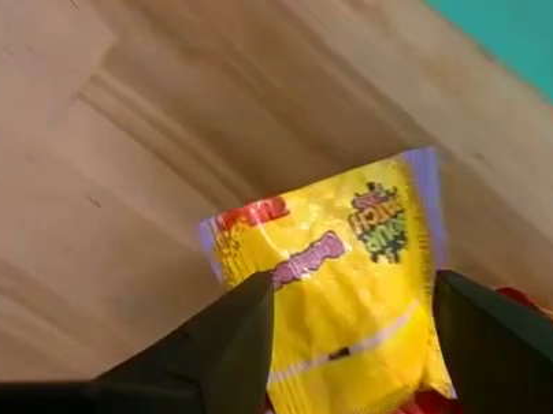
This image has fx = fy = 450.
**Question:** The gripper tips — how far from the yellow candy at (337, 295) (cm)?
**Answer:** 1.3cm

